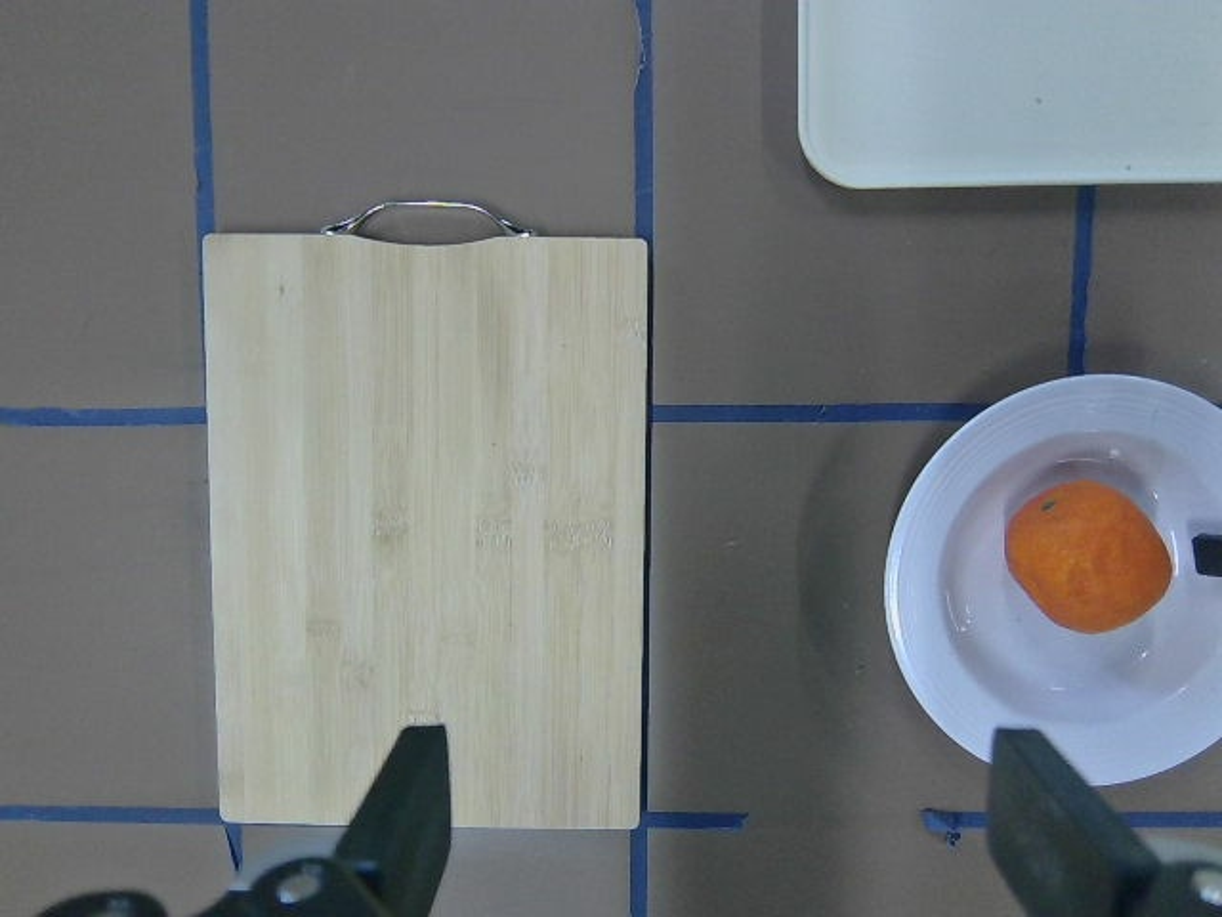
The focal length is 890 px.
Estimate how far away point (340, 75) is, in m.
0.481
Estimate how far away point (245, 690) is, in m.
0.512
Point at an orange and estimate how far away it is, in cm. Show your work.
Location: (1089, 554)
Edges: (1034, 599), (1143, 512)
Size in the image = √((1143 - 1034)² + (599 - 512)²) = 139 px
True size ≈ 6.8 cm
Depth = focal length · true size / size in the image = 890 · 6.8 / 139 = 43.5 cm
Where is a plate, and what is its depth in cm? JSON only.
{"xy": [1127, 698], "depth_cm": 49.7}
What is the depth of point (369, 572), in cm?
50.1
